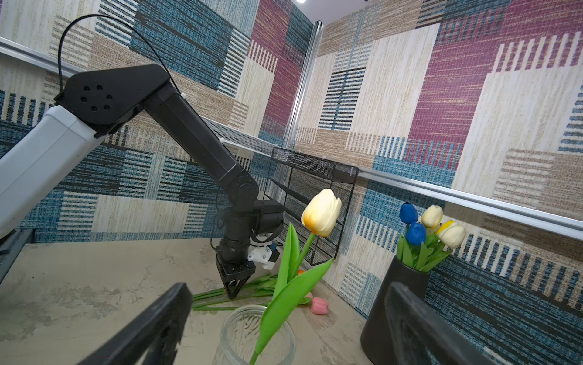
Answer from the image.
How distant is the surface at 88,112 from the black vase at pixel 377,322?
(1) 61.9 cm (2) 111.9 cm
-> 1
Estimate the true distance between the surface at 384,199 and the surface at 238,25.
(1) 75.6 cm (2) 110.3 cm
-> 1
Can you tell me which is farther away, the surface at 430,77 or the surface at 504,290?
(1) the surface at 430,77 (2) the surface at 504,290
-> 1
